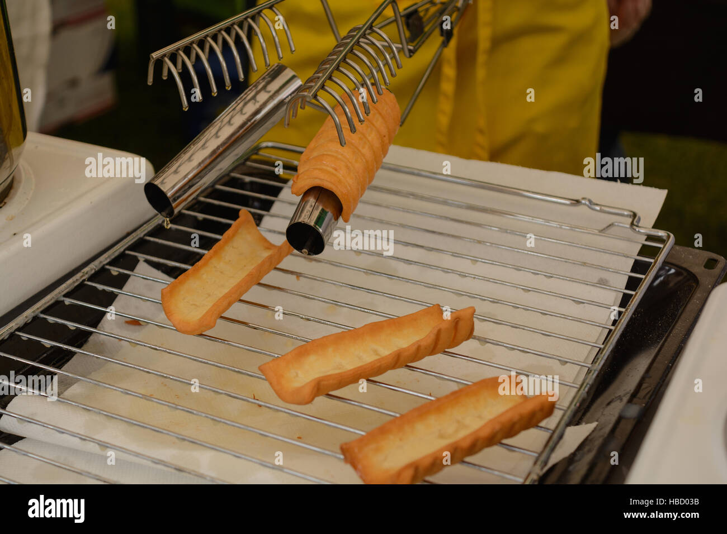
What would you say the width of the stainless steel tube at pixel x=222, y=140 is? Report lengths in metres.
0.028

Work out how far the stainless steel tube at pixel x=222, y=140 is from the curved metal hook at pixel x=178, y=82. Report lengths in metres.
0.046

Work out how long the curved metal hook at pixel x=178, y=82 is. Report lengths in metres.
0.036

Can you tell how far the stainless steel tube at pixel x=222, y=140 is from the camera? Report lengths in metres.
0.669

